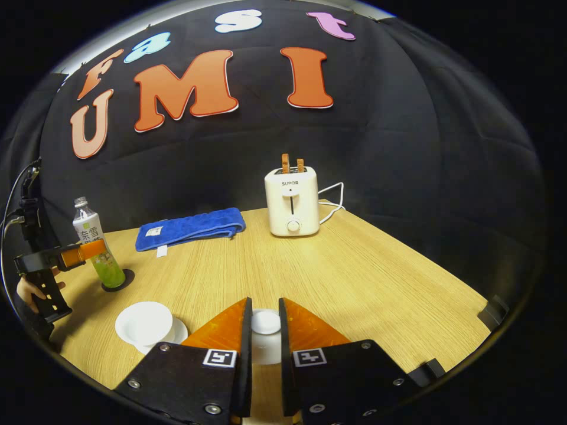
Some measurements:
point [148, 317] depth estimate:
5 in
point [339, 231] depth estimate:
19 in
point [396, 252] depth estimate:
13 in
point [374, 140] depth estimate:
25 in
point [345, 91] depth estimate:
21 in
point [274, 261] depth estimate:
14 in
